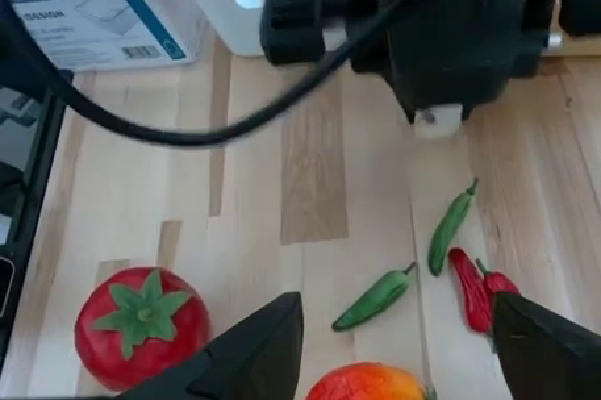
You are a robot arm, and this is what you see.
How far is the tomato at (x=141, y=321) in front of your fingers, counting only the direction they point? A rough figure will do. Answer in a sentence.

Depth-wise, along the approach, the tomato at (x=141, y=321) lies in front of the fingers by 9 cm.

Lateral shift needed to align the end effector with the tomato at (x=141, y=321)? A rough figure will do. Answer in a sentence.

Relative to the jaws, the side-to-side position of the tomato at (x=141, y=321) is 12 cm left.

